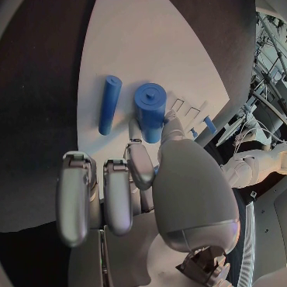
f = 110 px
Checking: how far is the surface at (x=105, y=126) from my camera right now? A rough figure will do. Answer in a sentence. Measured from the camera, the surface at (x=105, y=126) is 10 cm away.
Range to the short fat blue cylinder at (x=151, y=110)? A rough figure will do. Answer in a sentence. Measured from the camera, the short fat blue cylinder at (x=151, y=110) is 9 cm away.
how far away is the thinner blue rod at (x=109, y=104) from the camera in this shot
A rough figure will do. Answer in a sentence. From the viewpoint of this photo, the thinner blue rod at (x=109, y=104) is 9 cm away.
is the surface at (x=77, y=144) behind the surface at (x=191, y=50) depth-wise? yes
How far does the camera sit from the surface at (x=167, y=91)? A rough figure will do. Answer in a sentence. The estimated depth of the surface at (x=167, y=91) from the camera is 13 cm.
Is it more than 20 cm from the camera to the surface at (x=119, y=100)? no
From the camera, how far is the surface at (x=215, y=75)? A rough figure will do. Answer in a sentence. The distance from the camera to the surface at (x=215, y=75) comes out to 15 cm.
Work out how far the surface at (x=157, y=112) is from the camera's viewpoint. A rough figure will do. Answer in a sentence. From the lens, the surface at (x=157, y=112) is about 10 cm away.
